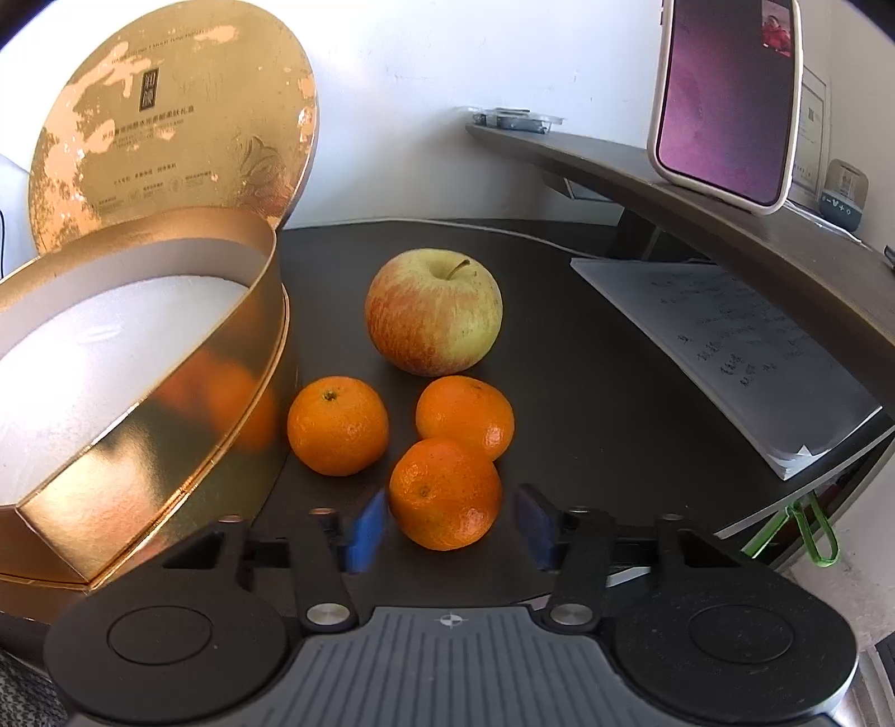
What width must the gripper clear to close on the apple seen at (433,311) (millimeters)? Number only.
74
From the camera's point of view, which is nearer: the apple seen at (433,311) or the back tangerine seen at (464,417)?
back tangerine
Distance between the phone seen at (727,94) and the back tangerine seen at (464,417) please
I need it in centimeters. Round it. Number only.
22
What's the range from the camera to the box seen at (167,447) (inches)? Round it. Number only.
4
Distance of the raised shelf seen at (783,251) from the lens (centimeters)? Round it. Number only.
11
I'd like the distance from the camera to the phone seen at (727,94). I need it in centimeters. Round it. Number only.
14
